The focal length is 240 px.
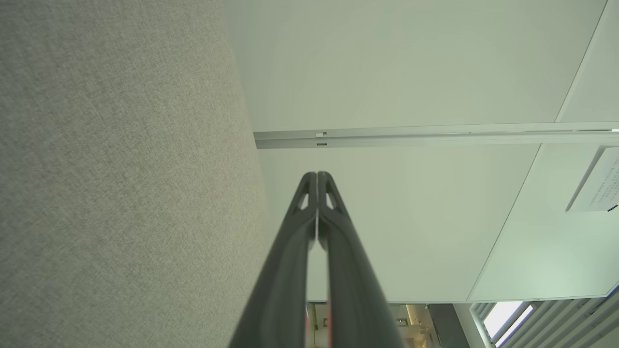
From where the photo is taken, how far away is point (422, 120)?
671 mm

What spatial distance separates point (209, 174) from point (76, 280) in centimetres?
14.9

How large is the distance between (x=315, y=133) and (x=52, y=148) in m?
0.642

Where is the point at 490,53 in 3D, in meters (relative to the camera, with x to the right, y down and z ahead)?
(0.450, -0.282, 0.567)

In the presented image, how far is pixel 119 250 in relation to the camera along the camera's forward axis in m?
0.151

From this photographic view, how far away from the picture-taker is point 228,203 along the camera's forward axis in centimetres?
30.9

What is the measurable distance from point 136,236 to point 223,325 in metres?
0.193

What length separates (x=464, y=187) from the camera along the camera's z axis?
794 mm

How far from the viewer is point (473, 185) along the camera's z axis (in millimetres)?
788

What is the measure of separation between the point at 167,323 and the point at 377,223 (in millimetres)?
816

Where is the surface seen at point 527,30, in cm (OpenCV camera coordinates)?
(52.2, -32.6, 53.1)

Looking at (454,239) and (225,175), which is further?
(454,239)

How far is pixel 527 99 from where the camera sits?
2.032 ft

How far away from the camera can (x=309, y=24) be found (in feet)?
1.845

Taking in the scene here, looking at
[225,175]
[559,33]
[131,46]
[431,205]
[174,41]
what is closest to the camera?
[131,46]

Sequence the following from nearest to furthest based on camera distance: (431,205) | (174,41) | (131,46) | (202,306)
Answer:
(131,46)
(174,41)
(202,306)
(431,205)

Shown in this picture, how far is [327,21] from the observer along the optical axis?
549 millimetres

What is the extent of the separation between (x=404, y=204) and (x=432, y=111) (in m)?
0.350

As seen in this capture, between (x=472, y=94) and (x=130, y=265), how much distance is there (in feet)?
2.547

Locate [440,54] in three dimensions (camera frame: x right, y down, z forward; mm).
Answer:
(325, -280, 575)

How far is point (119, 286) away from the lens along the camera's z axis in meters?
0.150

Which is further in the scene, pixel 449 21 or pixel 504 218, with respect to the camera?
pixel 504 218

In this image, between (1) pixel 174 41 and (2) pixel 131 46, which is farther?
(1) pixel 174 41
